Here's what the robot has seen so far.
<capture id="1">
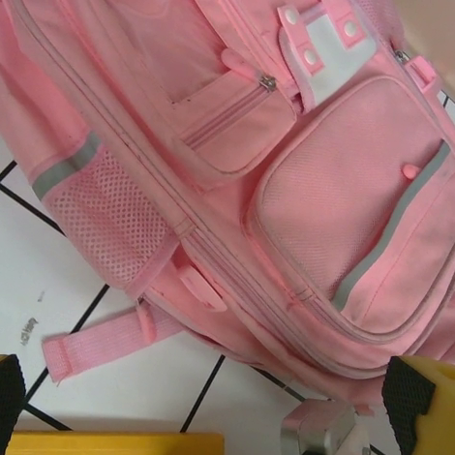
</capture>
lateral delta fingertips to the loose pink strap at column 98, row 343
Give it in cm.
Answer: 6.7 cm left.
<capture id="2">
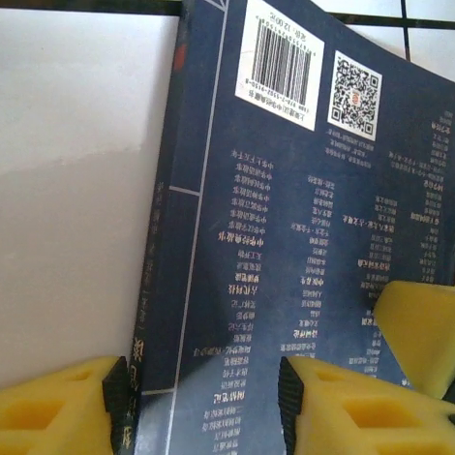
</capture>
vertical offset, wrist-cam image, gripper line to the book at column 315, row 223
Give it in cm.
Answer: 2.3 cm up.
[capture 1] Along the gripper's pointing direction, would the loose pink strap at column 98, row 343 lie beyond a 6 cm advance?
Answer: Yep.
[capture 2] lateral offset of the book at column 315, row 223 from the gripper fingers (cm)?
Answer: 3.5 cm right.
